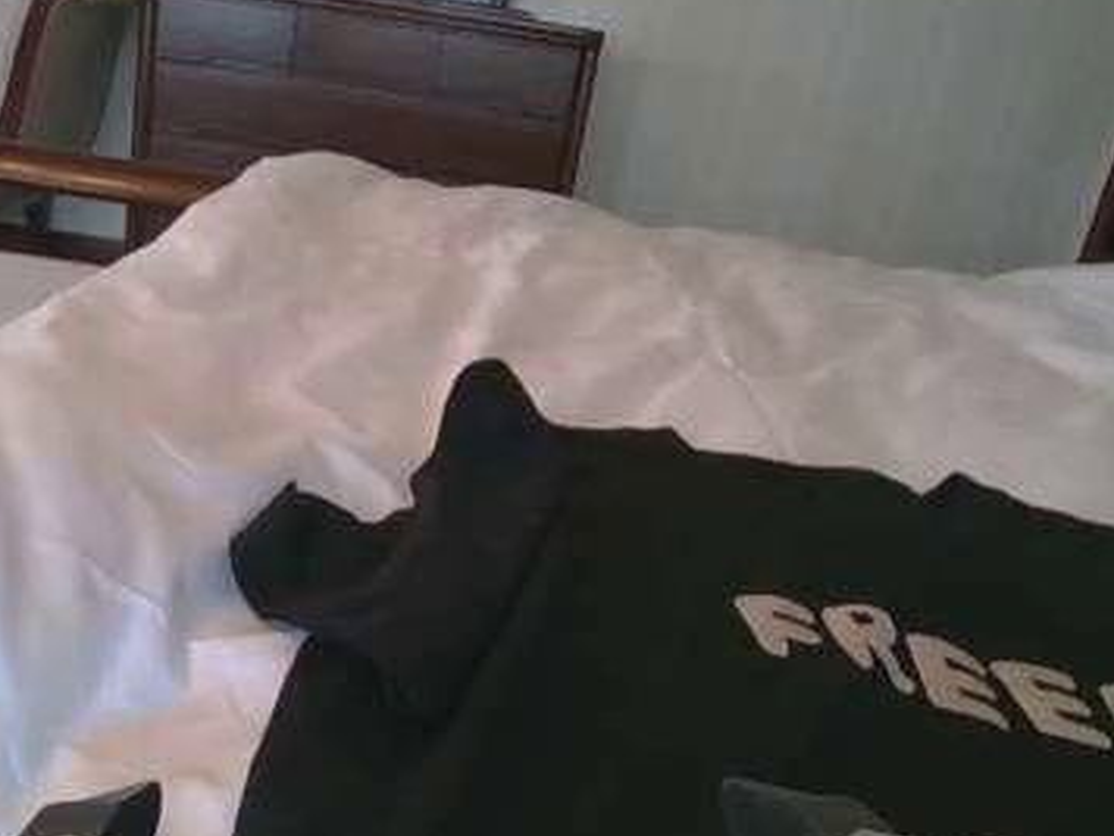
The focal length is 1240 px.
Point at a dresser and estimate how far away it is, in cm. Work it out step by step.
Position in the image: (258, 67)
Edge pixels: (138, 65), (588, 100)
Span in pixels = √((588 − 138)² + (100 − 65)²) = 451 px
Physical span ≈ 113.8 cm
Distance from the camera = focal length × physical span ÷ span in pixels = 1240 × 113.8 ÷ 451 = 312.9 cm
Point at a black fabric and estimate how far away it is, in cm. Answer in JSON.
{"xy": [536, 677], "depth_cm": 42.5}
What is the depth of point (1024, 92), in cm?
347.9
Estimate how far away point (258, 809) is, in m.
0.363
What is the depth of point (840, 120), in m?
3.535
